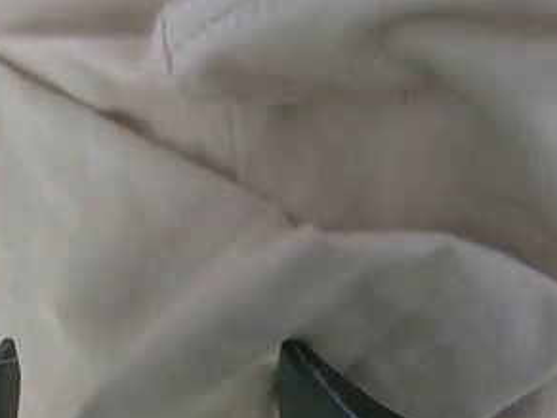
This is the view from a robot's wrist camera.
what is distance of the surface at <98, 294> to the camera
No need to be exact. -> About 15 centimeters.
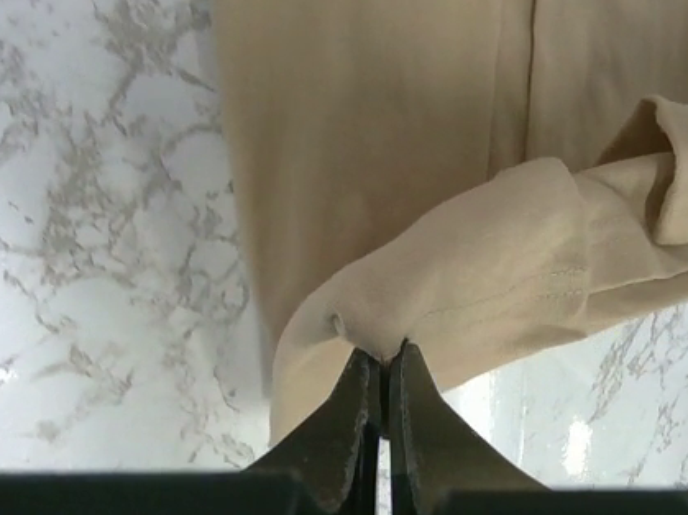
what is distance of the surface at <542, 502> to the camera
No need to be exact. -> About 3 centimeters.
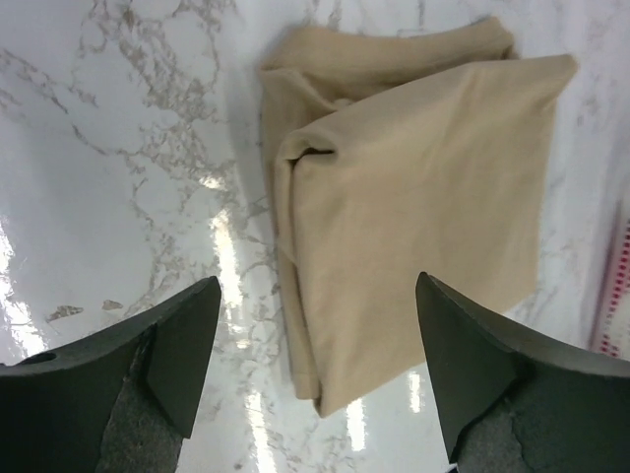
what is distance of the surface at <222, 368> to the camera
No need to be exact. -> About 24 centimeters.
